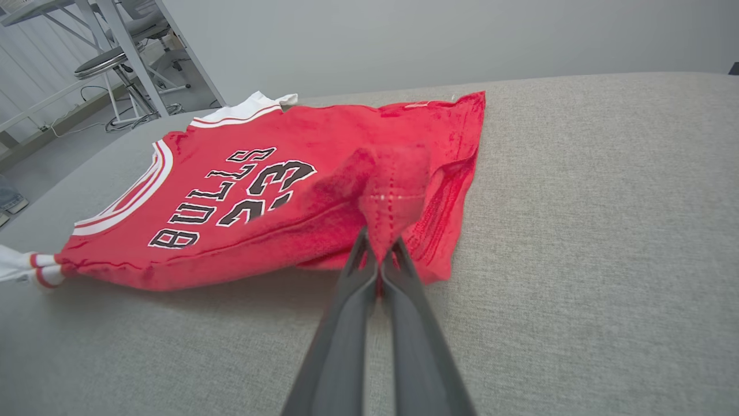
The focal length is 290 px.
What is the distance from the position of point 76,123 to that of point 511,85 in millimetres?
3662

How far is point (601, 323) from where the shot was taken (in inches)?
5.85

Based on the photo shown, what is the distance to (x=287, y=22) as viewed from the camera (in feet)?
2.04

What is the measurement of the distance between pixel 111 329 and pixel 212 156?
0.22 metres

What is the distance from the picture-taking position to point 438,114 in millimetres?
309

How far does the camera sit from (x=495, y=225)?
0.665ft

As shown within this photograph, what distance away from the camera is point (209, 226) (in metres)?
0.27

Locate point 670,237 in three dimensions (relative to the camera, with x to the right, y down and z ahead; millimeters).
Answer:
(188, 19, 169)

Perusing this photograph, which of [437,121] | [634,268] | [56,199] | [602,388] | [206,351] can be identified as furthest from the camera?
[56,199]

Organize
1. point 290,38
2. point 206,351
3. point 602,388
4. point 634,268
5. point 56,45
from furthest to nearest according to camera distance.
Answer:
point 56,45 → point 290,38 → point 206,351 → point 634,268 → point 602,388

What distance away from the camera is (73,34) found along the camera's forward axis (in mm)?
2307

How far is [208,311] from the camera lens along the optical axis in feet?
0.71

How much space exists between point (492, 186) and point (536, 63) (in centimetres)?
41.7

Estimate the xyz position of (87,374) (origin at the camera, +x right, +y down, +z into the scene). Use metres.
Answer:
(-0.227, 0.136, 0.216)

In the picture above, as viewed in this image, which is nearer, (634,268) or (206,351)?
(634,268)

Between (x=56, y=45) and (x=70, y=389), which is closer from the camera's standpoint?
(x=70, y=389)

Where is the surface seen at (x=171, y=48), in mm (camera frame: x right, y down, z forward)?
(-1818, -1456, 2547)

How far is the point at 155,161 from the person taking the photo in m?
0.40

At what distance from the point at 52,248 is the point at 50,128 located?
3.25 meters

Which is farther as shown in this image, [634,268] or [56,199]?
[56,199]

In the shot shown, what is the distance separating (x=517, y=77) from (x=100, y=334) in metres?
0.69

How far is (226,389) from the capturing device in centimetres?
17.9

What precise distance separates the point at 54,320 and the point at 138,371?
15.3 centimetres
